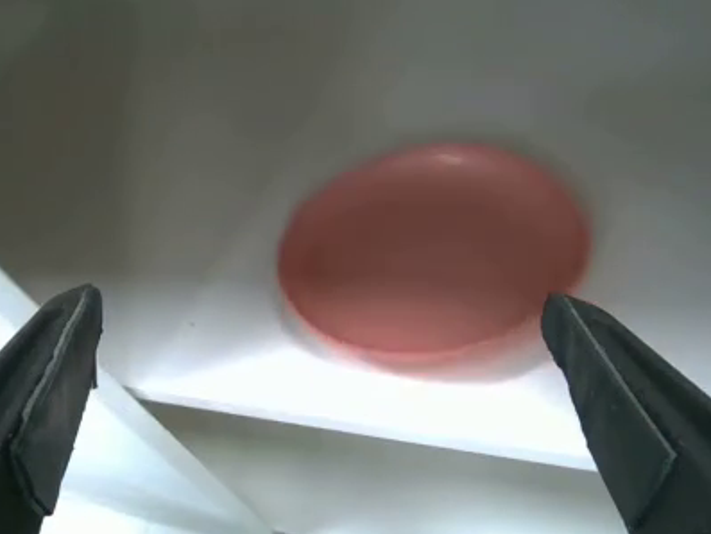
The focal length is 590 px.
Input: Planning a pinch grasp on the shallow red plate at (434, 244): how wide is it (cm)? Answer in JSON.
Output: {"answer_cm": 18.3}
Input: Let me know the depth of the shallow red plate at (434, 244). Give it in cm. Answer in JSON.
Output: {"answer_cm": 37.2}
